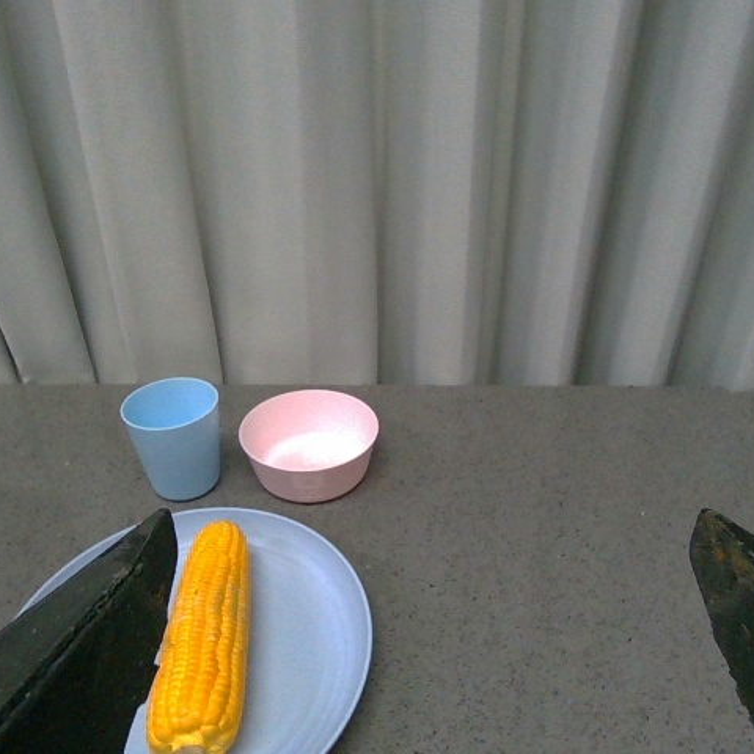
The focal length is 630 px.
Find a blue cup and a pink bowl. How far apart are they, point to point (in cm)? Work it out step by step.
Blue cup: at (168, 456), depth ≈ 49.4 cm
Pink bowl: at (308, 440), depth ≈ 59.0 cm
Difference across the image ≈ 10.1 cm
Depth difference = 59.0 − 49.4 = 9.6 cm
Straight-line distance = √(difference across the image² + depth difference²) = √(10.1² + 9.6²) = 13.9 cm
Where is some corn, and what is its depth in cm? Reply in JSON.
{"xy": [197, 699], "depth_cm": 31.6}
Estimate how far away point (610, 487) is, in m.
0.537
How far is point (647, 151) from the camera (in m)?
0.594
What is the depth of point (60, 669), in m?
0.066
